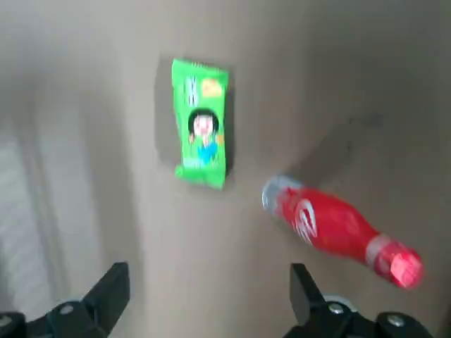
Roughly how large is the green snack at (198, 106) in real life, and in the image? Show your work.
True size ≈ 12.7 cm
Endpoints: (197, 182), (200, 65)
Size in the image = sqrt((200 - 197)^2 + (182 - 65)^2) = 117 px
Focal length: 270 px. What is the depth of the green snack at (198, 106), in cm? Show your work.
Distance = focal length * true size / size in the image = 270 * 12.7 / 117 = 29.3 cm
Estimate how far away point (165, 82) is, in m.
0.296
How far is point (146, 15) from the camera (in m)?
0.278
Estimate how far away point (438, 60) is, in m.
0.385
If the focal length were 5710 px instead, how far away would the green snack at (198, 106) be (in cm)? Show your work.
Distance = focal length * true size / size in the image = 5710 * 12.7 / 117 = 619.8 cm
